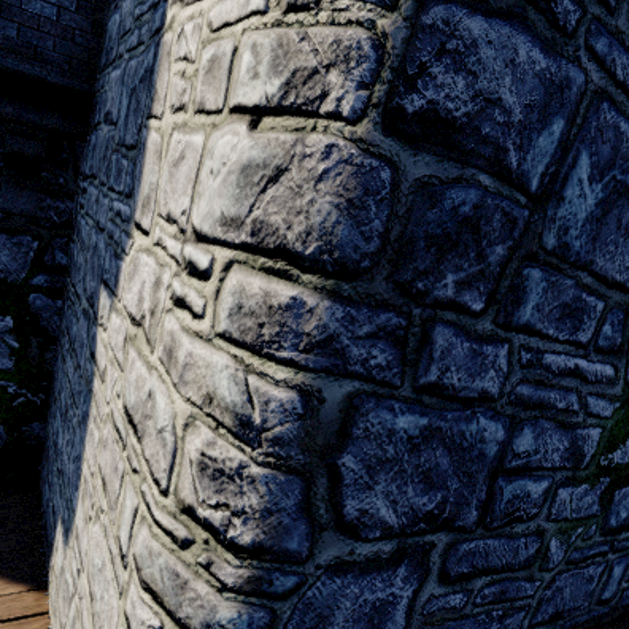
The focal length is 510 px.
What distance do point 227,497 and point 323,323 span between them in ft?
2.46

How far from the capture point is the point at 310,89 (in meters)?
1.57

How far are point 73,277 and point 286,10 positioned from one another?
414 cm

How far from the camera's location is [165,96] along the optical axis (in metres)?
2.58

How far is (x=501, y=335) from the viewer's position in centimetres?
188

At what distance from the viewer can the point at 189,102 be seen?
7.27 feet

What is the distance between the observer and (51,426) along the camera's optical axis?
5.59 m

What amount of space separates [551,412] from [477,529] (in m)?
0.62

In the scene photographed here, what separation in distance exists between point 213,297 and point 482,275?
0.95 m

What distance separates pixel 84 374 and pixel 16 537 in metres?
2.59

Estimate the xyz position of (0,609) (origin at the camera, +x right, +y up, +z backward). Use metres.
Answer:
(-2.73, -2.58, -4.39)

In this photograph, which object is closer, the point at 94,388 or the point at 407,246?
the point at 407,246

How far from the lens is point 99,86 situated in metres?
4.65

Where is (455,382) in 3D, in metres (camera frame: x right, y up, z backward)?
(0.51, -0.25, -1.83)

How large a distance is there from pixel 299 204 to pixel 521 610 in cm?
254

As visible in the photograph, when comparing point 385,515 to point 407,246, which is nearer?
point 407,246

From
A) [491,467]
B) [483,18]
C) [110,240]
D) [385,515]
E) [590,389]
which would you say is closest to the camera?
[483,18]

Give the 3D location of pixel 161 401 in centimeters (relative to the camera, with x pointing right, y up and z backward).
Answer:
(-65, -37, -217)

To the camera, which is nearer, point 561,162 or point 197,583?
point 561,162

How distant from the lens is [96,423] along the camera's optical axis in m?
3.39

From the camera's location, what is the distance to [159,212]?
2478 mm

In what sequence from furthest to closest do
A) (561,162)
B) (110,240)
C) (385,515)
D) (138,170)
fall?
(110,240) → (138,170) → (385,515) → (561,162)

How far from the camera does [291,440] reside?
1730mm
